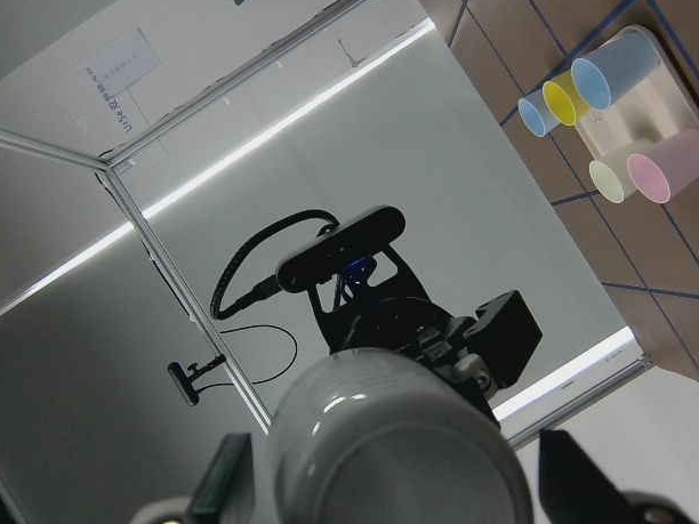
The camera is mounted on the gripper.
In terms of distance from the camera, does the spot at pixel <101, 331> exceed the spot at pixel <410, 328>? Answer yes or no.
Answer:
Yes
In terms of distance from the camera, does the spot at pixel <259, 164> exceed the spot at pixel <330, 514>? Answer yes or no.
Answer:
Yes
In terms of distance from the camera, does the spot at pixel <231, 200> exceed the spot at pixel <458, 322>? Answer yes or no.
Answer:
Yes
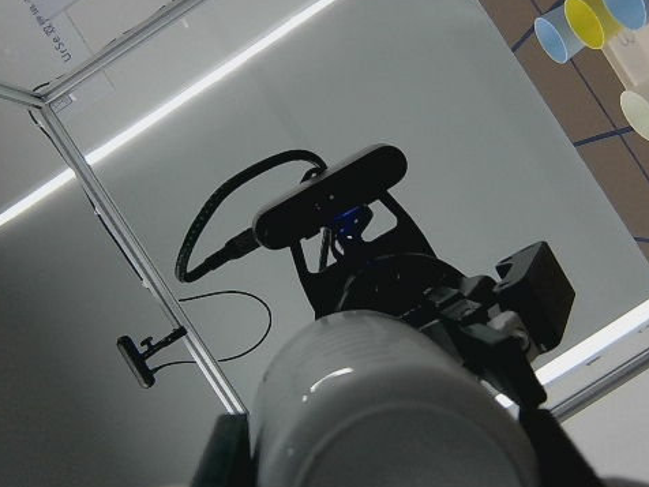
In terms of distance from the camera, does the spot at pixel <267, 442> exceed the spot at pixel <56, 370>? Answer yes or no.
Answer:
No
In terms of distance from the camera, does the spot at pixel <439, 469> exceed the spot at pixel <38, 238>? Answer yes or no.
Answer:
No
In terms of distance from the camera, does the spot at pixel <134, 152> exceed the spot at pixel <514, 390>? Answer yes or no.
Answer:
Yes
